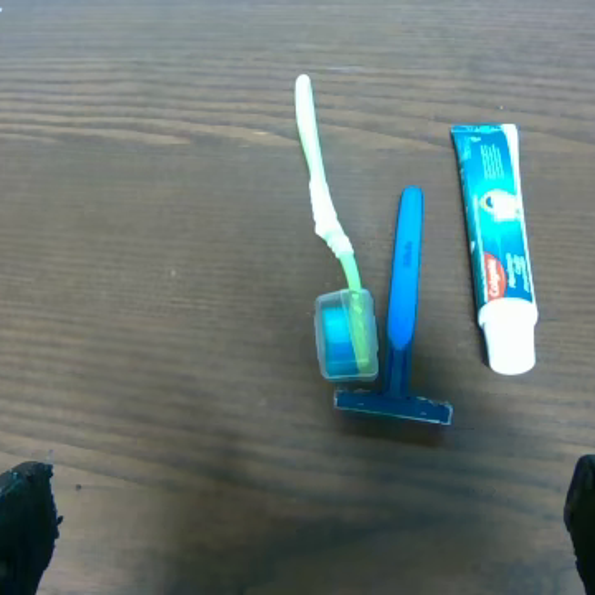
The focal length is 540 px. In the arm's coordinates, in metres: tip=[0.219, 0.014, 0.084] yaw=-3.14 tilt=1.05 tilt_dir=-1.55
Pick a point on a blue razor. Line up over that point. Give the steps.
Blue razor: pixel (392, 404)
Going straight down, the gripper lands at: (306, 567)
Offset right in the picture ≈ 0.032 m
Offset up in the picture ≈ 0.053 m
Picture right, in the arm's axes = (cos(yaw), sin(yaw)) = (cos(-3.14), sin(-3.14)) = (-1.000, -0.002)
Picture up, in the arm's axes = (-sin(yaw), cos(yaw)) = (0.002, -1.000)
Move = offset right × picture right + offset up × picture up = 0.032 × (-1.000, -0.002) + 0.053 × (0.002, -1.000) = (-0.032, -0.053) m
New position = tip + move = (0.219, 0.014) + (-0.032, -0.053) = (0.187, -0.039) m
Length of the move = √((-0.032)² + (-0.053)²) = 0.062 m
Lined up before moving (within 0.02 m)? 0.062 ≥ 0.02, so no
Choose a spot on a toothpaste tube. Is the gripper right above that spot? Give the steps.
Toothpaste tube: pixel (485, 141)
Going straight down, the gripper lands at: (306, 567)
Offset right in the picture ≈ 0.086 m
Offset up in the picture ≈ 0.182 m
Picture right, in the arm's axes = (cos(yaw), sin(yaw)) = (cos(-3.14), sin(-3.14)) = (-1.000, -0.002)
Picture up, in the arm's axes = (-sin(yaw), cos(yaw)) = (0.002, -1.000)
Move = offset right × picture right + offset up × picture up = 0.086 × (-1.000, -0.002) + 0.182 × (0.002, -1.000) = (-0.086, -0.182) m
New position = tip + move = (0.219, 0.014) + (-0.086, -0.182) = (0.133, -0.168) m
Length of the move = √((-0.086)² + (-0.182)²) = 0.201 m
Lined up (within 0.02 m)? 0.201 ≥ 0.02, so no
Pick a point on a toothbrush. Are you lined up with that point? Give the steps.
Toothbrush: pixel (326, 223)
Going straight down, the gripper lands at: (306, 567)
Offset right in the picture ≈ 0.010 m
Offset up in the picture ≈ 0.145 m
Picture right, in the arm's axes = (cos(yaw), sin(yaw)) = (cos(-3.14), sin(-3.14)) = (-1.000, -0.002)
Picture up, in the arm's axes = (-sin(yaw), cos(yaw)) = (0.002, -1.000)
Move = offset right × picture right + offset up × picture up = 0.010 × (-1.000, -0.002) + 0.145 × (0.002, -1.000) = (-0.010, -0.145) m
New position = tip + move = (0.219, 0.014) + (-0.010, -0.145) = (0.209, -0.131) m
Length of the move = √((-0.010)² + (-0.145)²) = 0.145 m
Lined up (within 0.02 m)? 0.145 ≥ 0.02, so no
